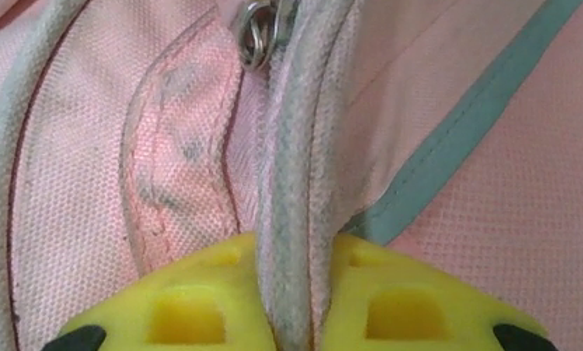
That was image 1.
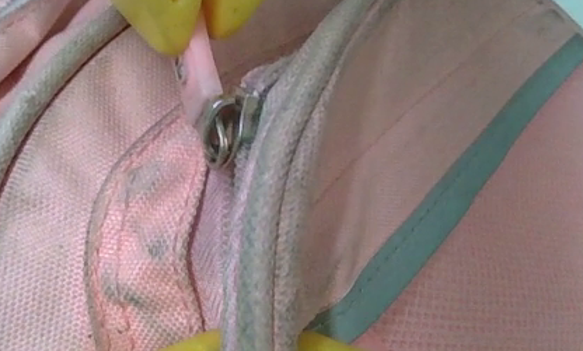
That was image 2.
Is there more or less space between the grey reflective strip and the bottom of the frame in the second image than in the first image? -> Less
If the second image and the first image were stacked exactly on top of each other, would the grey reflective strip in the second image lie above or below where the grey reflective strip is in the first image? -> Below
